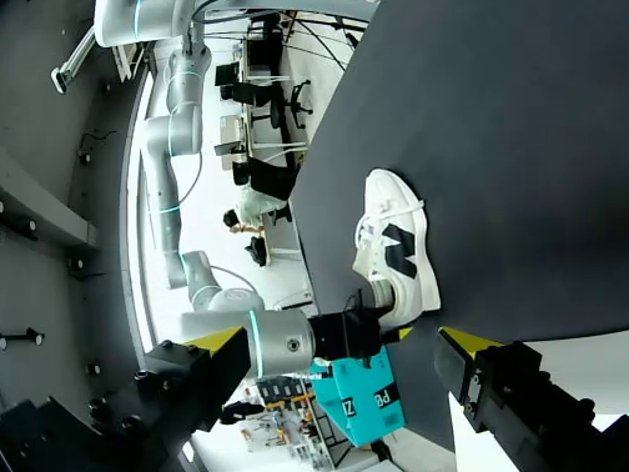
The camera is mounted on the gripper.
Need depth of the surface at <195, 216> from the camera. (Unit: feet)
11.2
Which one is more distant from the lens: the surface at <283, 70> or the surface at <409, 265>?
surface at <283, 70>
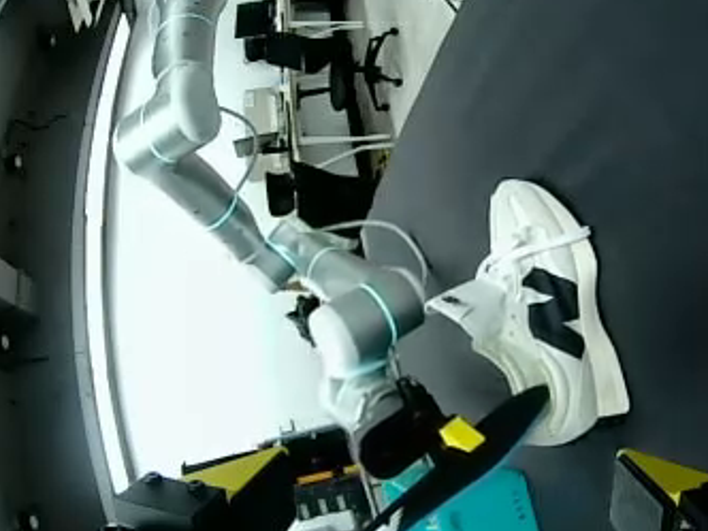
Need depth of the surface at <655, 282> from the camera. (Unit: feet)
1.1
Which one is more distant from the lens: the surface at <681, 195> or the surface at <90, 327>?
surface at <90, 327>
